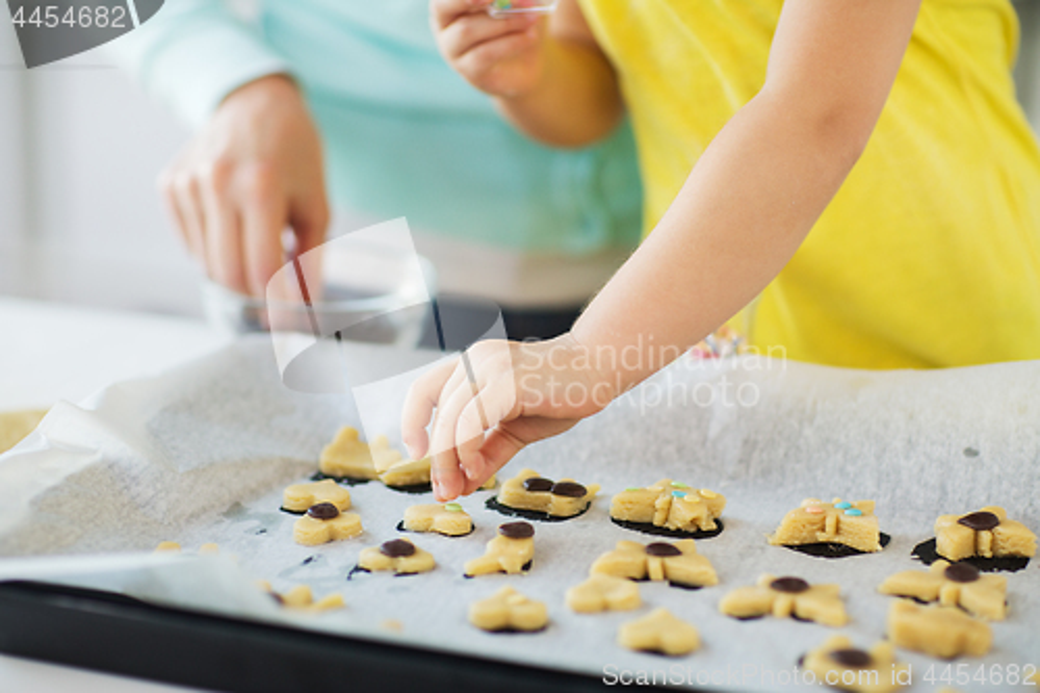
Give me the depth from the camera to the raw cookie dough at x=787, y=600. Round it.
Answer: approx. 61 centimeters
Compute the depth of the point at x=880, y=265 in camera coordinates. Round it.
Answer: approx. 87 centimeters
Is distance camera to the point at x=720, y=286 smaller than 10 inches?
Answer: no
